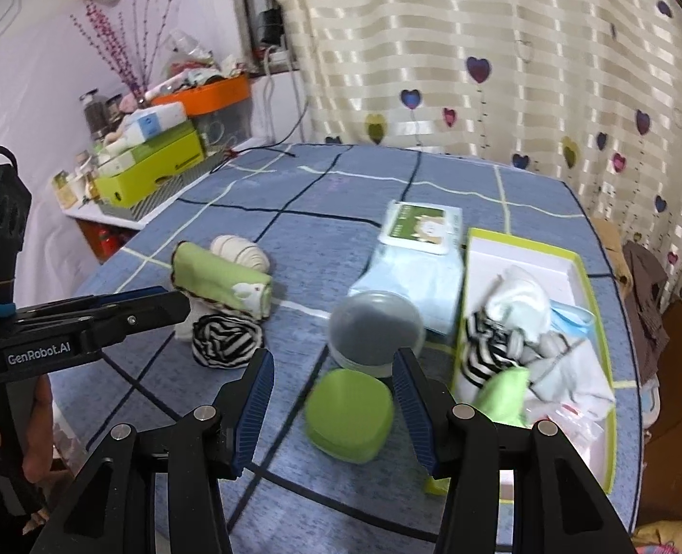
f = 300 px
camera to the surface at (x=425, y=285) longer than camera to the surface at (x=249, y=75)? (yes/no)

no

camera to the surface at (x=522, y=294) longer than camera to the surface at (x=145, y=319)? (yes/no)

yes

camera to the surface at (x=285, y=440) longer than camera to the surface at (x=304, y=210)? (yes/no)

no

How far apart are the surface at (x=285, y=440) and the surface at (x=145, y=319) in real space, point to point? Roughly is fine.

~14 centimeters

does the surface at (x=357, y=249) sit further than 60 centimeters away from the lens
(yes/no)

no

